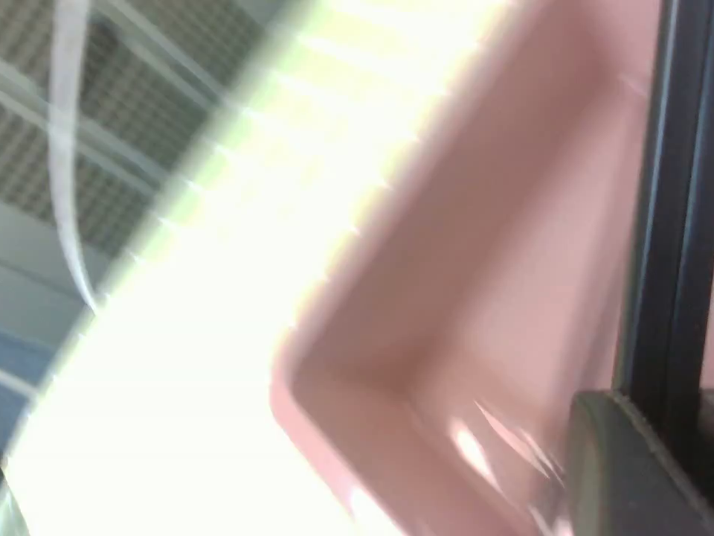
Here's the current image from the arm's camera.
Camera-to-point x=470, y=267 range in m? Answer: 0.357 meters.
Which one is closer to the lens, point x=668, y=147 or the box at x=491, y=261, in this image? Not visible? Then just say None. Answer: Point x=668, y=147.
